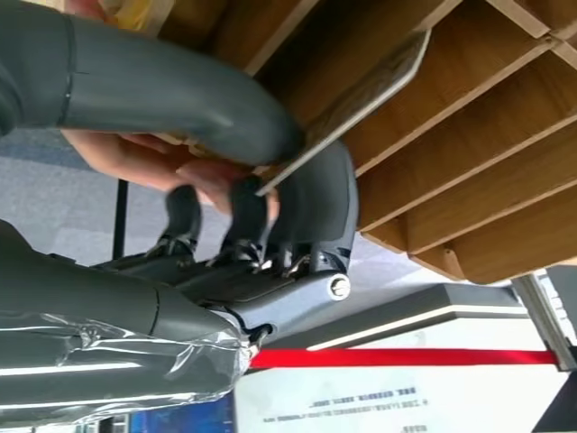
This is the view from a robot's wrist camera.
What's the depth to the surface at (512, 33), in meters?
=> Looks like 0.106 m.
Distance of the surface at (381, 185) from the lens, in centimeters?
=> Approximately 15.9 cm.
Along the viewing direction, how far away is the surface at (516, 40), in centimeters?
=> The surface at (516, 40) sits about 10.5 cm away.
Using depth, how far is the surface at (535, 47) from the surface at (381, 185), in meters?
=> Straight line: 0.071 m.
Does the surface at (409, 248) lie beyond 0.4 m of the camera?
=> Nope.
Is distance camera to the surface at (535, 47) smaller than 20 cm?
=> Yep.
